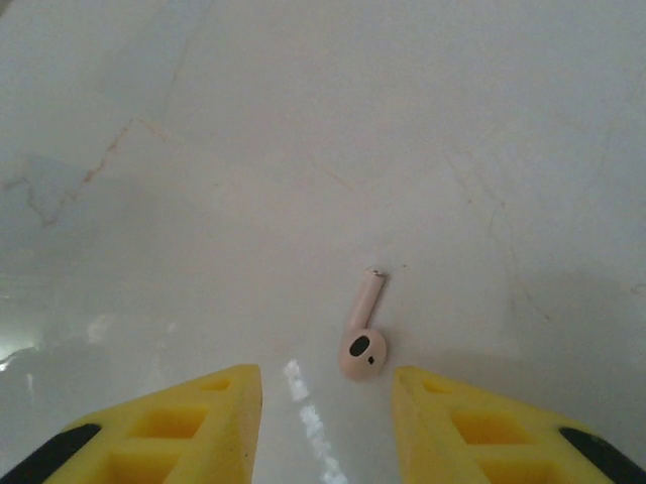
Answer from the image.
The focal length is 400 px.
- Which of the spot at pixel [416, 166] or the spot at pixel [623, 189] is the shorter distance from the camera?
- The nearer to the camera, of the spot at pixel [416, 166] and the spot at pixel [623, 189], is the spot at pixel [623, 189].
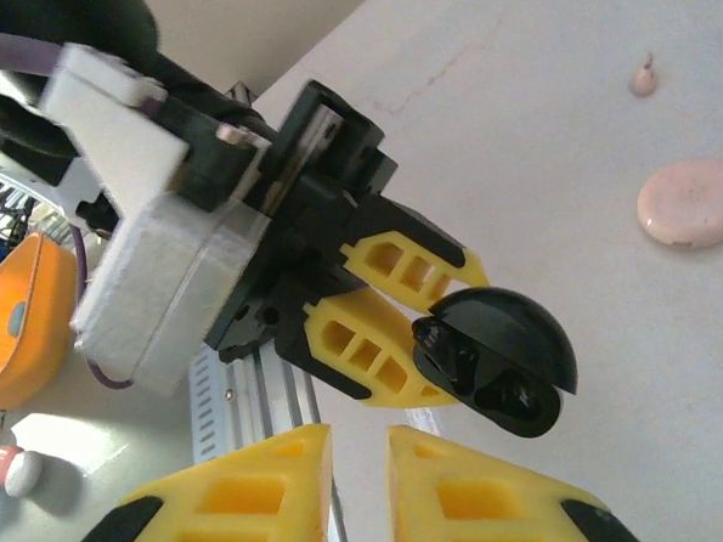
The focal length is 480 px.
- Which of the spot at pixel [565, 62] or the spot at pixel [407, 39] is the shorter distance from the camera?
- The nearer to the camera, of the spot at pixel [565, 62] and the spot at pixel [407, 39], is the spot at pixel [565, 62].
